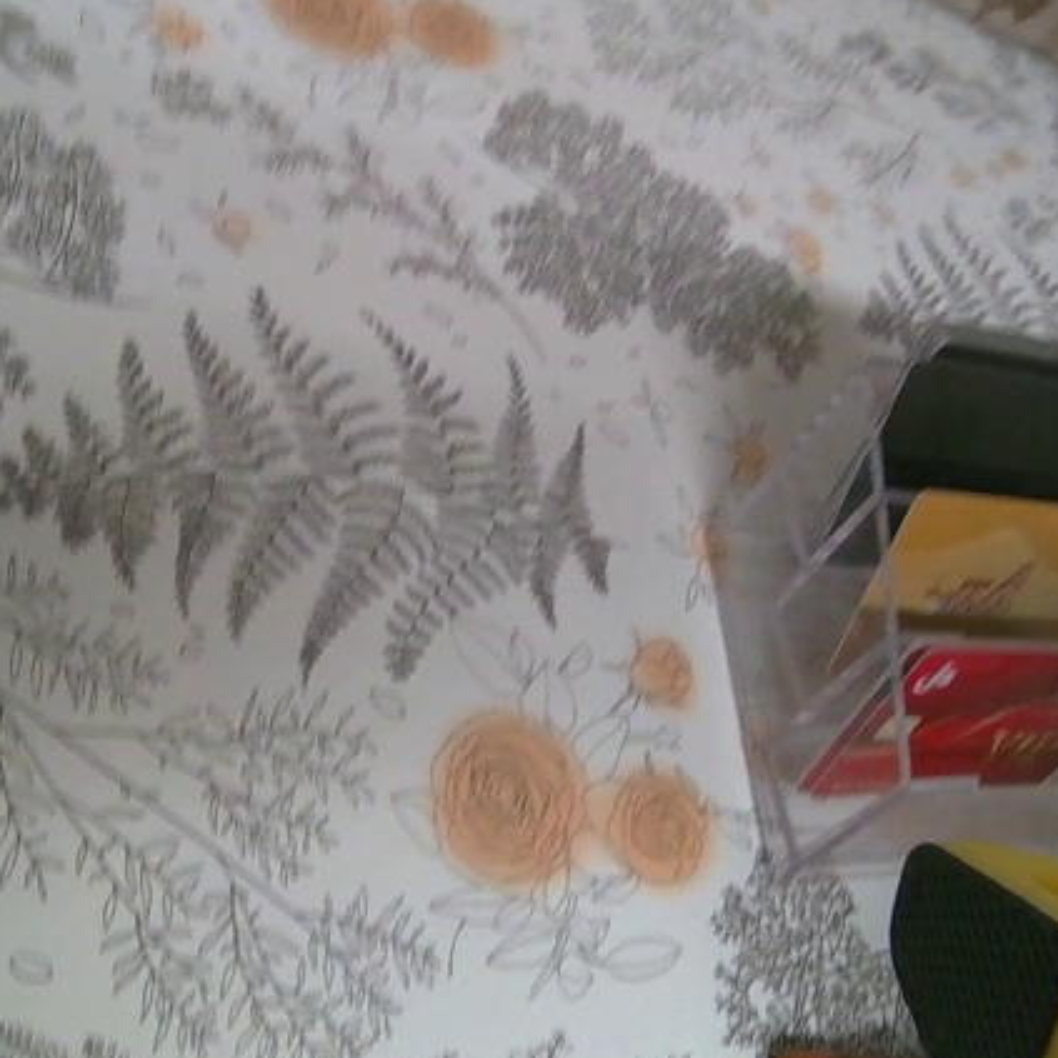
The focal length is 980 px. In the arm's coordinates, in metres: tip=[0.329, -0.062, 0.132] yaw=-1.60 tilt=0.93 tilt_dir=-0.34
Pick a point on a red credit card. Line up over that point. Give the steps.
Red credit card: at (999, 716)
Going straight down, the gripper lands at: (194, 934)
Error right in the image ≈ 0.194 m
Error up in the image ≈ 0.050 m
Image right, in the arm's axes = (cos(yaw), sin(yaw)) = (cos(-1.60), sin(-1.60)) = (-0.029, -1.000)
Image up, in the arm's axes = (-sin(yaw), cos(yaw)) = (1.000, -0.029)
Move = error right × image right + error up × image up = 0.194 × (-0.029, -1.000) + 0.050 × (1.000, -0.029) = (0.044, -0.195) m
New position = tip + move = (0.329, -0.062) + (0.044, -0.195) = (0.373, -0.257) m
Distance to move = √(0.044² + (-0.195)²) = 0.200 m
Lined up before moving (within 0.02 m)? 0.200 ≥ 0.02, so no
